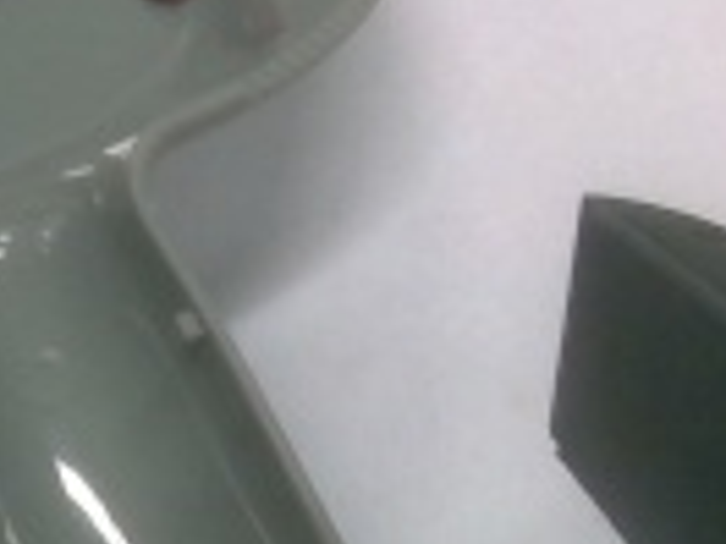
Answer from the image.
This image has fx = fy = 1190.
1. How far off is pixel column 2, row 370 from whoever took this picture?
9.8 centimetres.
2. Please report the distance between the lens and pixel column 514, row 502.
15.5 centimetres.
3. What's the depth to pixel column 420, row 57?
19.6 centimetres.
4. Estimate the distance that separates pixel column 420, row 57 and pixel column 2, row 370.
11.4 centimetres.
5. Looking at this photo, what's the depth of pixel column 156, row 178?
16.5 centimetres.
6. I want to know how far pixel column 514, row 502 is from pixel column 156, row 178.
6.2 centimetres.
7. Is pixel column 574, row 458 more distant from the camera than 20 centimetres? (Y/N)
N.
